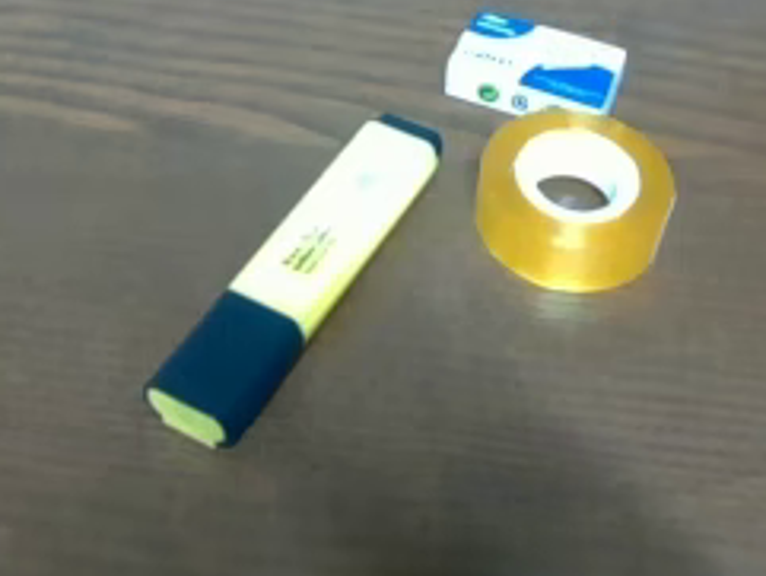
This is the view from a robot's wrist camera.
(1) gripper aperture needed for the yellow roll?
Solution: Something like 0.053 m.
